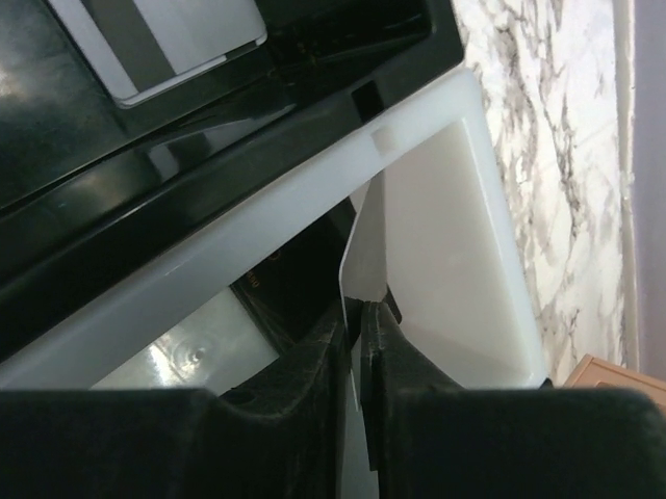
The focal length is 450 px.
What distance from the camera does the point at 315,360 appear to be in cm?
9.3

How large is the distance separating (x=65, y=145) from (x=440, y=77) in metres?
0.105

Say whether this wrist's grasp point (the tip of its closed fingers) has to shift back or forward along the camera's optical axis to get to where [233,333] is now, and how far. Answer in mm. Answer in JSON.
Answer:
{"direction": "forward", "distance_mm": 25}

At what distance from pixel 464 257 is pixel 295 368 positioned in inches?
2.91

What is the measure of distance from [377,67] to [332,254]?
0.084 metres

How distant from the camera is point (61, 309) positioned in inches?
2.84

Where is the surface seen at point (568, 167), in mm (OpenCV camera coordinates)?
(160, -56, 291)

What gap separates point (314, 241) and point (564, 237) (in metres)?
0.218

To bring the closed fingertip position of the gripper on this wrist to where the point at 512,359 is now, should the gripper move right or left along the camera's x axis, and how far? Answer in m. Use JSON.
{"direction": "right", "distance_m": 0.053}

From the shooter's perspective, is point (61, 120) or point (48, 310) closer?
point (48, 310)

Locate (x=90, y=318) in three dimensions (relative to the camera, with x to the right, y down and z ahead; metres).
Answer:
(-0.038, 0.011, 0.074)

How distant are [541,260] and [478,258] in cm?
18.4

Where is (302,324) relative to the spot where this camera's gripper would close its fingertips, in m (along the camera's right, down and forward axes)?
(-0.020, 0.010, 0.030)

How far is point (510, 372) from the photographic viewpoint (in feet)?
0.503

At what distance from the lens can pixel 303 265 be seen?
0.172 meters

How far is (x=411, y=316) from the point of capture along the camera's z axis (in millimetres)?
184

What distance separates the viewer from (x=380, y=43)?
0.381 feet

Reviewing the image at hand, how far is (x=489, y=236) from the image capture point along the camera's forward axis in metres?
0.129

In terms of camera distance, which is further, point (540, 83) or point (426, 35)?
point (540, 83)

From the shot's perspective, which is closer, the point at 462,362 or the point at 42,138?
the point at 42,138

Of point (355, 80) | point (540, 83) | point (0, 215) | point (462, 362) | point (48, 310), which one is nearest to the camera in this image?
point (48, 310)

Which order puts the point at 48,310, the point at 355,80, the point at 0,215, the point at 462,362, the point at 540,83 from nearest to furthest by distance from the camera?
the point at 48,310 → the point at 355,80 → the point at 0,215 → the point at 462,362 → the point at 540,83

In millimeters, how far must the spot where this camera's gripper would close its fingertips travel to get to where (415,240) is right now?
31

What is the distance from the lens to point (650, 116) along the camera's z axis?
13.22 inches

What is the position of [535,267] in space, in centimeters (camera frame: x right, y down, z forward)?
(13.5, 1.2, 28.9)

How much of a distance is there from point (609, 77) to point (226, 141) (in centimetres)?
32.2

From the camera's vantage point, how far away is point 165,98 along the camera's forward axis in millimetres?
143
